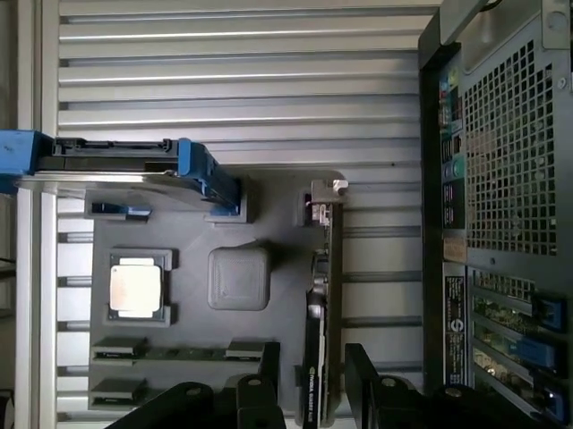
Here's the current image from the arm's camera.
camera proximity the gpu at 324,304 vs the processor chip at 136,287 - the gpu
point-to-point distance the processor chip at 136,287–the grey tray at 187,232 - 0.060 m
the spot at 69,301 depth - 0.311 m
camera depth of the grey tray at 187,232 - 0.304 m
